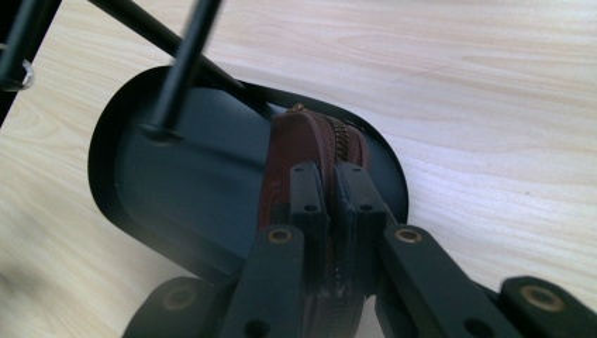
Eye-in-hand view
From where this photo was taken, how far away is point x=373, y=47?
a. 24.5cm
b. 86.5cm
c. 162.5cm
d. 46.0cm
a. 24.5cm
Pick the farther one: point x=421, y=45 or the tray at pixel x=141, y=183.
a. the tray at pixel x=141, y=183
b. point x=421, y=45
a. the tray at pixel x=141, y=183
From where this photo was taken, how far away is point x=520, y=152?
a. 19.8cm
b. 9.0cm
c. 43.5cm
a. 19.8cm
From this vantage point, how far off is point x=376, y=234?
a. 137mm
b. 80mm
b. 80mm
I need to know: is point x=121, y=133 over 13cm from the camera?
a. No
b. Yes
b. Yes
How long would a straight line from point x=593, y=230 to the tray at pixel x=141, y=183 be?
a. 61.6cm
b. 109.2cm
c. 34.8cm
c. 34.8cm
